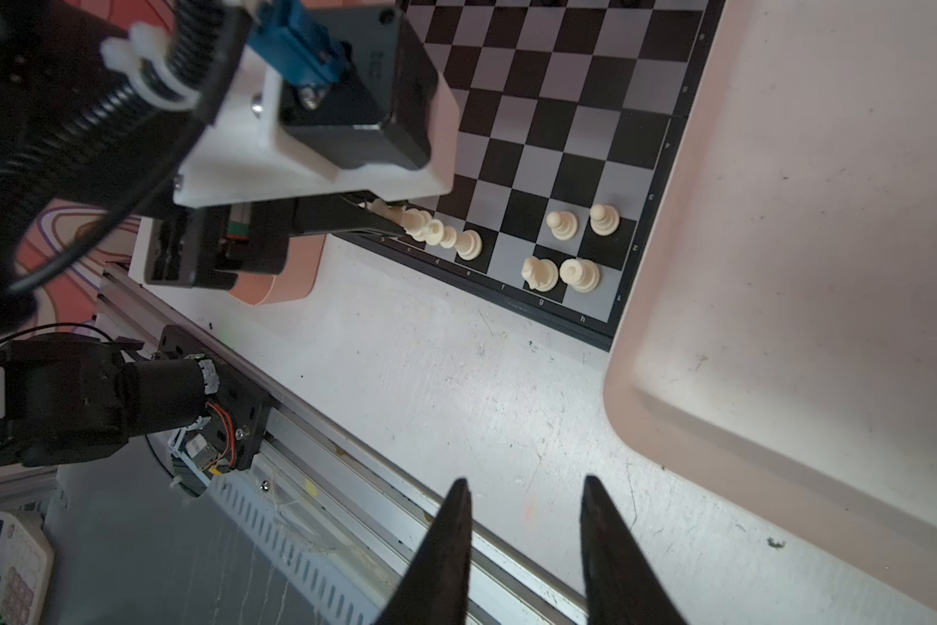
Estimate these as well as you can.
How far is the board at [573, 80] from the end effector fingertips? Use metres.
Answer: 0.219 m.
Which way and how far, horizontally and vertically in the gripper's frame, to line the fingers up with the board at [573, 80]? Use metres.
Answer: Right by 0.035 m and up by 0.081 m.
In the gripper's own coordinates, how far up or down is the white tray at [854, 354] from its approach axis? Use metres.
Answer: Down by 0.025 m.
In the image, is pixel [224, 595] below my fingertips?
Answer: Yes.
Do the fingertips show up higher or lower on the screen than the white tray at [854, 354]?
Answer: Lower.
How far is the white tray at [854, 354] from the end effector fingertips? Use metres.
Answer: 0.180 m.
